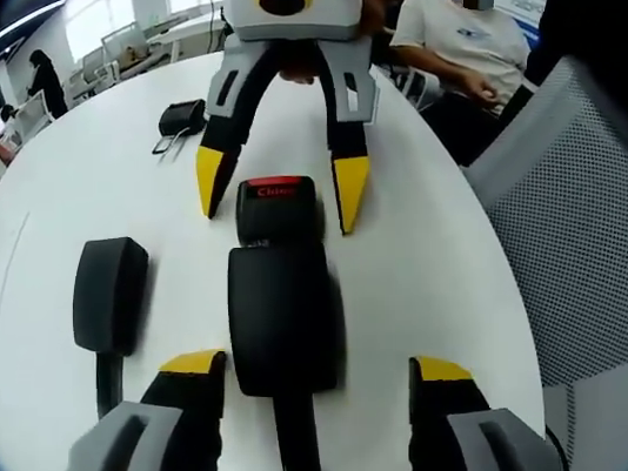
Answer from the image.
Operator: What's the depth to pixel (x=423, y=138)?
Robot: About 9.4in.
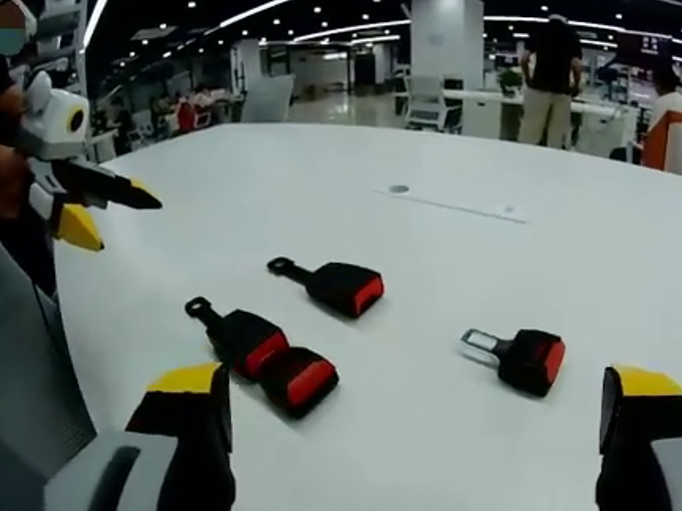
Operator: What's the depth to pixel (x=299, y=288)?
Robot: About 15.4in.
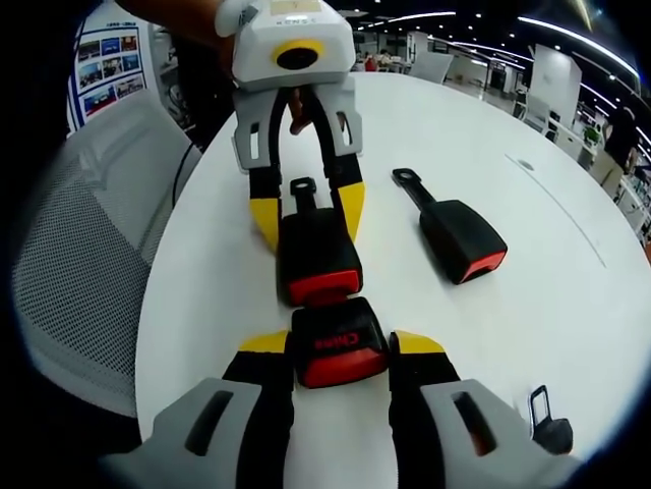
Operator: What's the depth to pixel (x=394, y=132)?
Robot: About 13.7in.
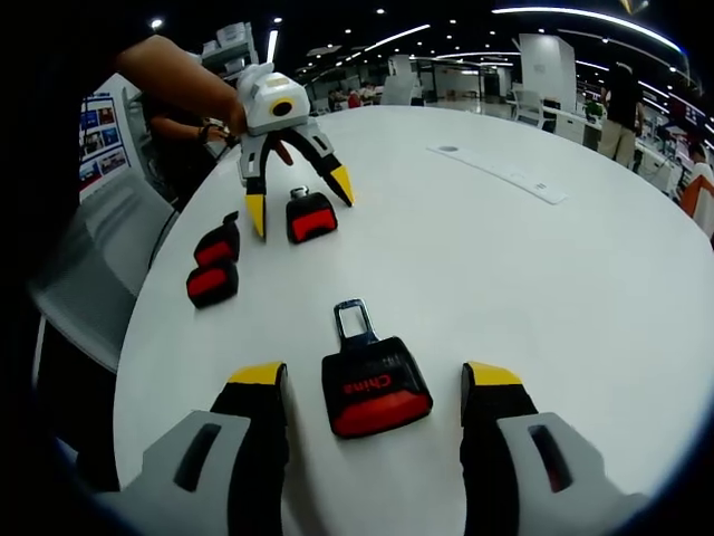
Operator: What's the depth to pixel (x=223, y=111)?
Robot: About 9.6in.
